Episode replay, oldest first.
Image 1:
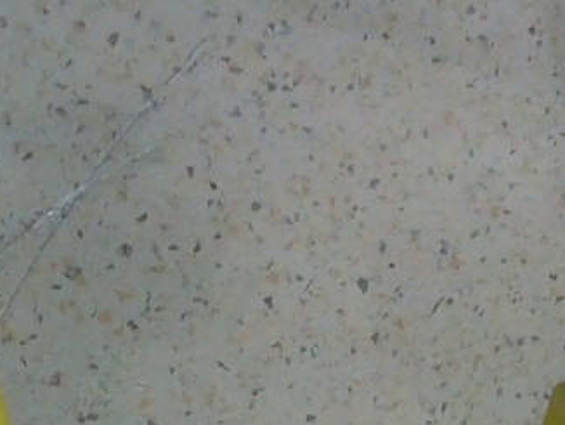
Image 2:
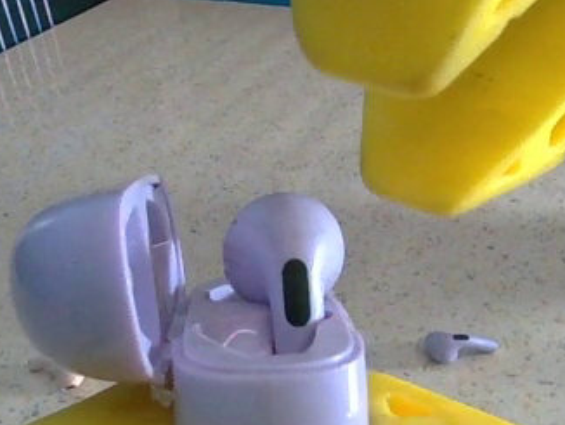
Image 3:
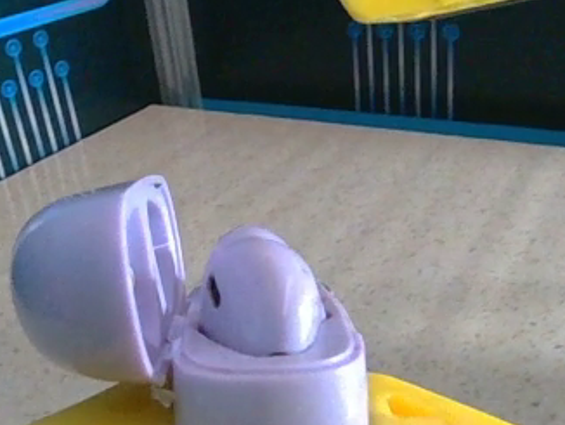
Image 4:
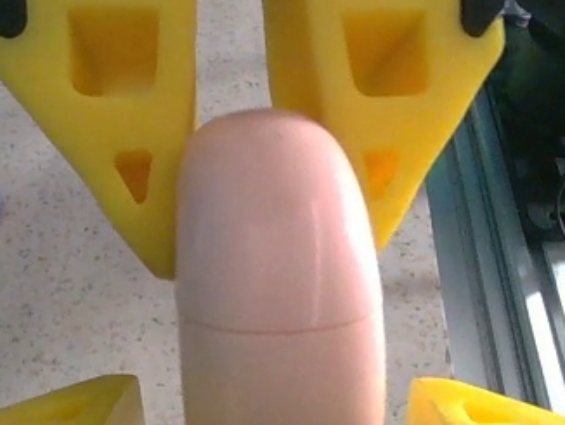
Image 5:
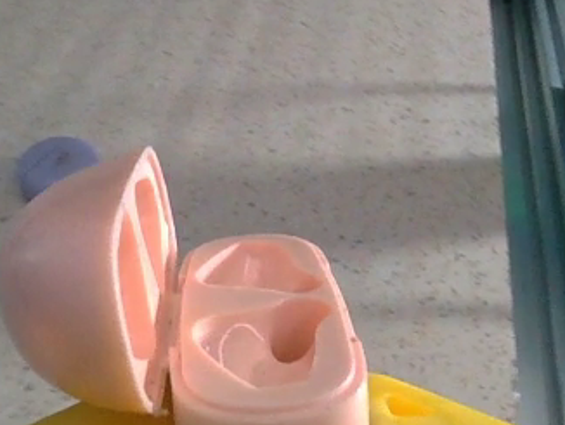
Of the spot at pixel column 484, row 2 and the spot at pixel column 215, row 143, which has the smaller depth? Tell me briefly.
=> the spot at pixel column 215, row 143
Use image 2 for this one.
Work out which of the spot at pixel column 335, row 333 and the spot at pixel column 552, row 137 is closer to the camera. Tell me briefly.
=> Should be the spot at pixel column 335, row 333.
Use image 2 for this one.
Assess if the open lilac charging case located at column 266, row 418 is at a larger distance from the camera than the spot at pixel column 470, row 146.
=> no
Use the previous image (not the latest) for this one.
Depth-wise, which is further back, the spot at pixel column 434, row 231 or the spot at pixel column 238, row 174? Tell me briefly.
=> The more distant is the spot at pixel column 434, row 231.
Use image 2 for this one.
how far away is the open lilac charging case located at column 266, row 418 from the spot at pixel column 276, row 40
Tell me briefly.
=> Straight line: 25.1 inches.
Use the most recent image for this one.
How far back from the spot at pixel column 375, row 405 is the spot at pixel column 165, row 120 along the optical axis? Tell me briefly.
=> Close to 14.9 inches.
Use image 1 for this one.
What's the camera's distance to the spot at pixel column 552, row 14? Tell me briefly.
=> Estimated at 8.0 inches.
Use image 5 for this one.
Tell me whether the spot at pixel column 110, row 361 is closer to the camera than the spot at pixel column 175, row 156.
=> yes
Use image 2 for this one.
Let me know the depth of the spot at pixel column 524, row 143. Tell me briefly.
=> 3.6 inches from the camera.
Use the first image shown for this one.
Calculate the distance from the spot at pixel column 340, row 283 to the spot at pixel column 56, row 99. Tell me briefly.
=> Close to 3.6 inches.
